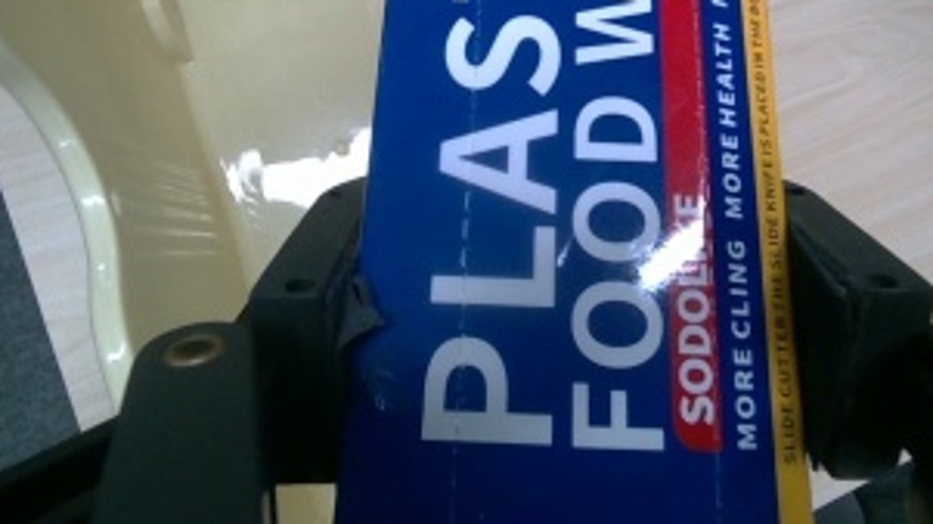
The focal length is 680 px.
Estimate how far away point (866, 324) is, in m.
0.072
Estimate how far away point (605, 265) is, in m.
0.083
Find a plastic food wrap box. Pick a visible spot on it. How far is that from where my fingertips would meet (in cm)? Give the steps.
Where the fingertips would meet: at (553, 224), depth ≈ 11.4 cm
Plastic food wrap box: at (574, 420), depth ≈ 7.8 cm
Forward = object depth − fingertip depth = 7.8 − 11.4 = -3.6 cm
Right of the fingertips ≈ 0.0 cm
Down from the fingertips ≈ 2.0 cm
Total distance = √(forward² + right² + down²) = √((-3.6)² + 0.0² + 2.0²) = 4.1 cm
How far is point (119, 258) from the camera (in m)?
0.215
